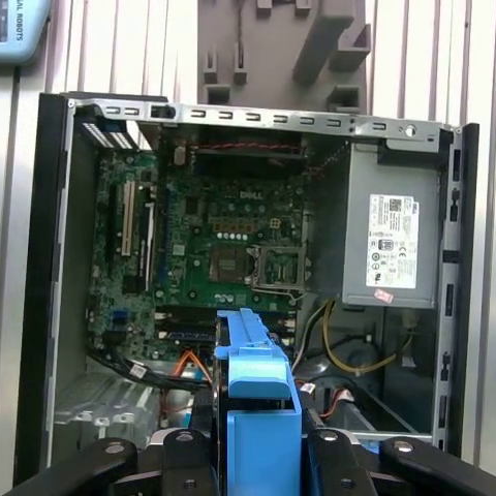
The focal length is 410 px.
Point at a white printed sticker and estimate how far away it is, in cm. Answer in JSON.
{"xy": [394, 214], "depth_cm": 34.5}
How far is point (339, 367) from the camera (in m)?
0.443
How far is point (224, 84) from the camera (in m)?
0.496
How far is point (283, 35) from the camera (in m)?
0.500
